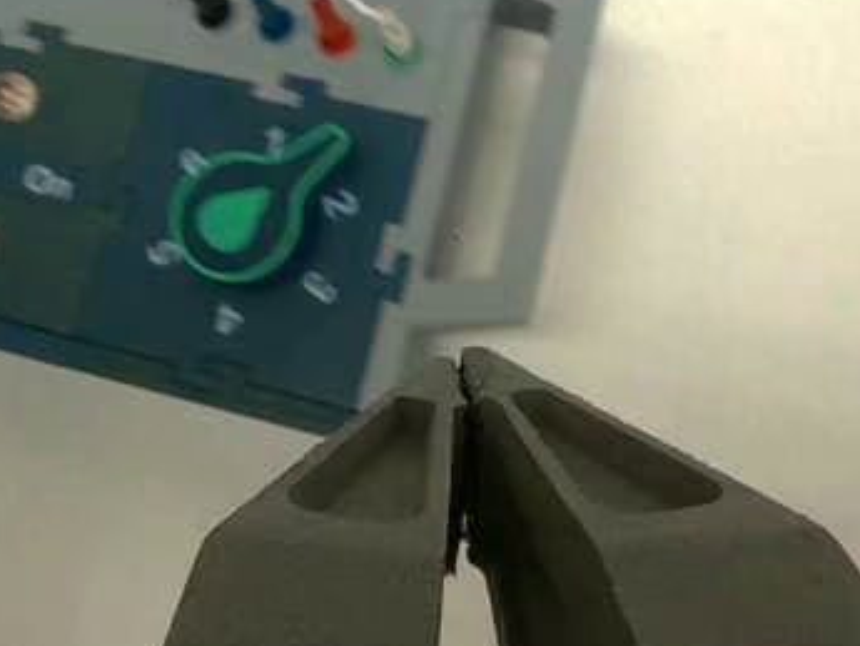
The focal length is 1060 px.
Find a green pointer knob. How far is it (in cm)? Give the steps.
Position in the image: (238, 205)
Edge pixels: (202, 163), (302, 218)
Size in pixels = √((302 - 202)² + (218 - 163)²) = 114 px
Real size ≈ 3.8 cm
Distance = focal length · real size / size in pixels = 1060 · 3.8 / 114 = 35.3 cm
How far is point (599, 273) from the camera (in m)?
0.43
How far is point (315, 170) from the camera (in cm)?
33.8
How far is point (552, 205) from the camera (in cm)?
35.0
